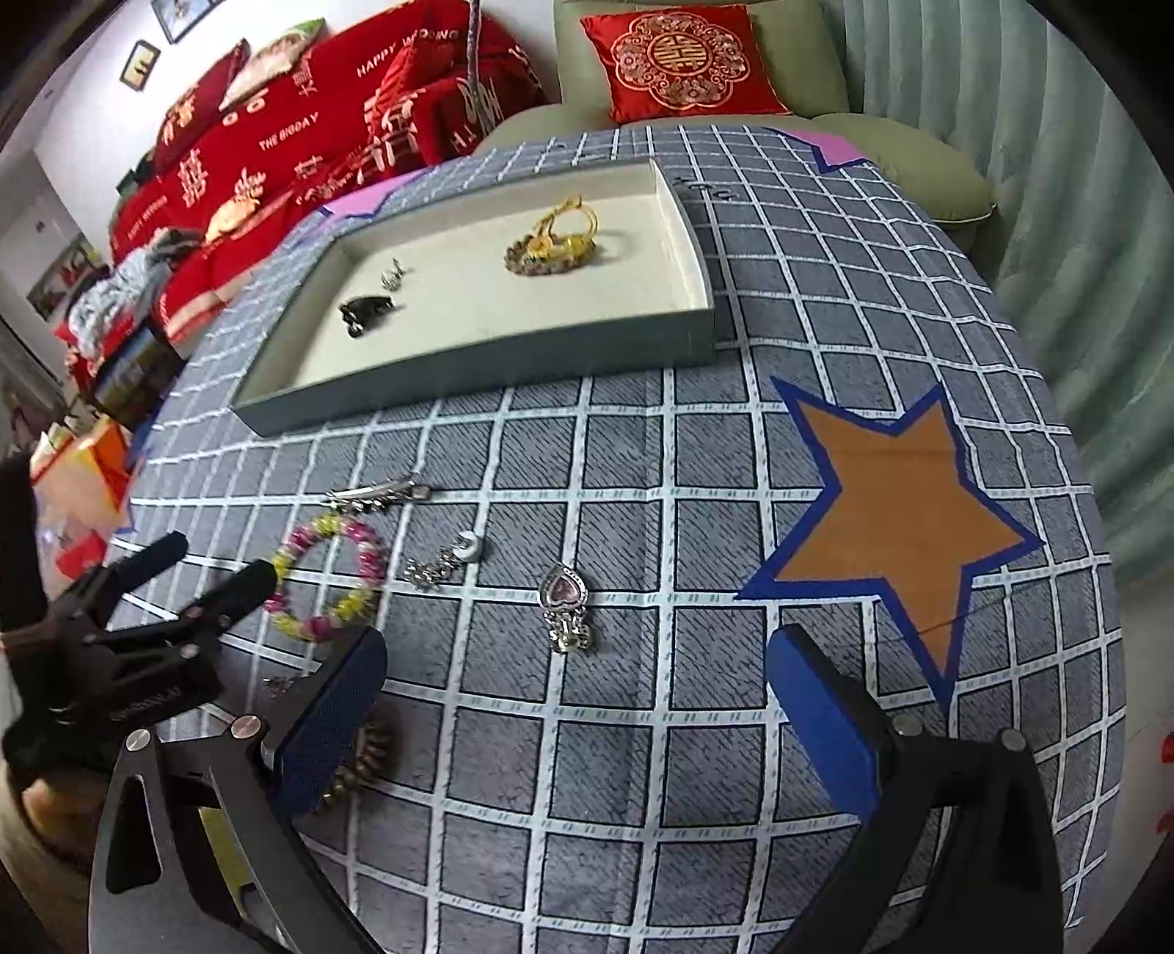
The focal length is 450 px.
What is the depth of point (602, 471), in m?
0.188
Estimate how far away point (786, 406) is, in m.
0.185
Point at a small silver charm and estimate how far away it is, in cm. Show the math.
Position in the image: (564, 591)
Edges: (557, 565), (573, 649)
Size in the image = sqrt((573 - 557)^2 + (649 - 565)^2) = 86 px
Actual size: about 3.3 cm
Depth = focal length * actual size / size in the image = 450 * 3.3 / 86 = 17.3 cm
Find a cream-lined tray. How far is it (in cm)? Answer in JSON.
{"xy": [470, 326], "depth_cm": 24.8}
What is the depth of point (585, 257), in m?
0.259
